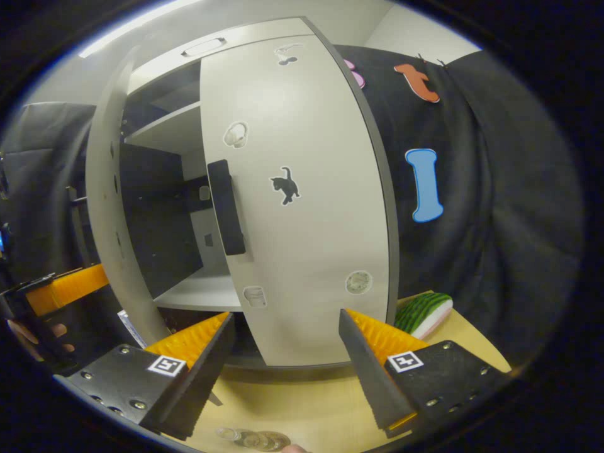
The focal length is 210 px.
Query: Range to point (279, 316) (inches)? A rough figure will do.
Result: 12 inches.
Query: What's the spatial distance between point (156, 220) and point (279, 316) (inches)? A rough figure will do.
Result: 16 inches.
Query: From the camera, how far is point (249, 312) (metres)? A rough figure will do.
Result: 0.32 metres.
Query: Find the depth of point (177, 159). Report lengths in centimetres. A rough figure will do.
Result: 54 centimetres.
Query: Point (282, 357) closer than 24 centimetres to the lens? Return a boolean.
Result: False
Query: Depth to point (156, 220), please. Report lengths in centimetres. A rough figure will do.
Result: 42 centimetres.
